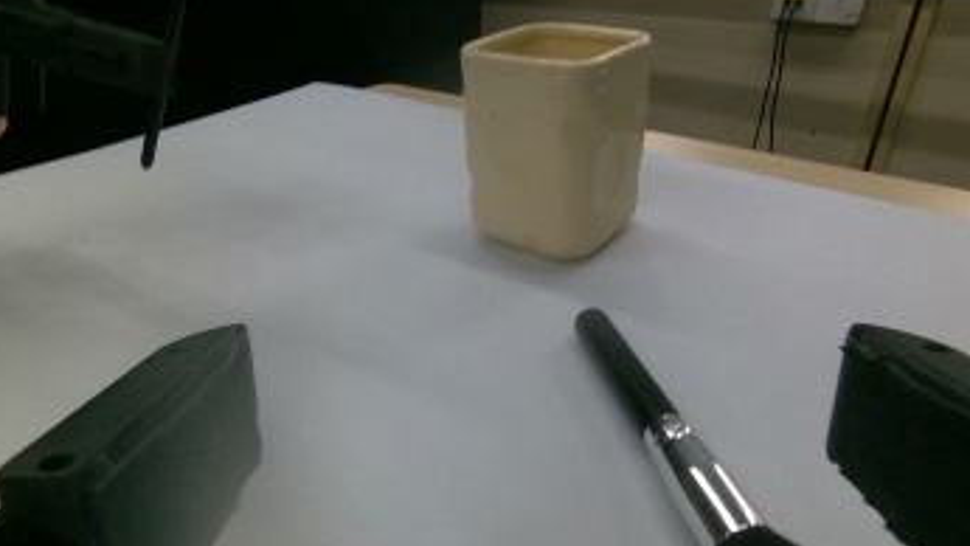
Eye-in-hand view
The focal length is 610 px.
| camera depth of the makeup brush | 20 cm |
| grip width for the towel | Not visible |
